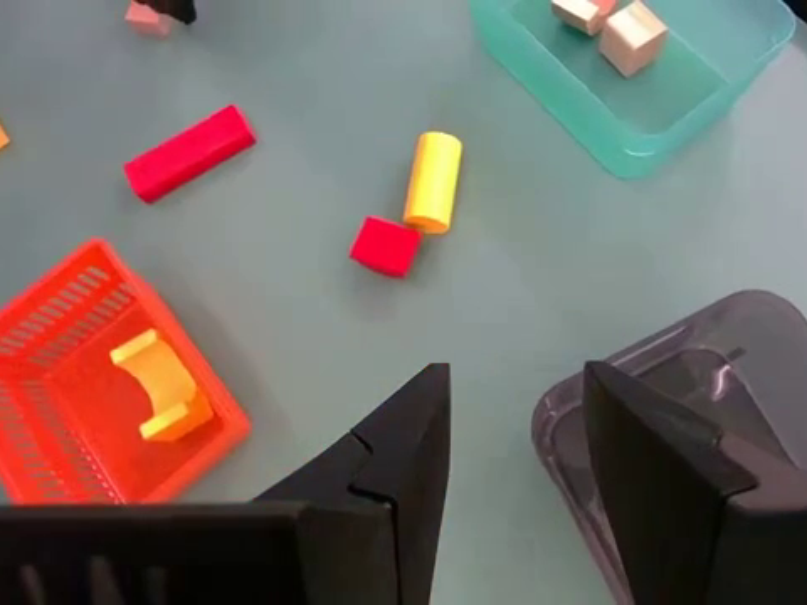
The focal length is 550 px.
(1) Should a hand pushing the red block near (209, 142) toward the gripper rest on its left side, camera's view?
Solution: yes
(2) Turned upside down by a half turn, would the image show the orange tray near (56, 409) in its right half?
Solution: yes
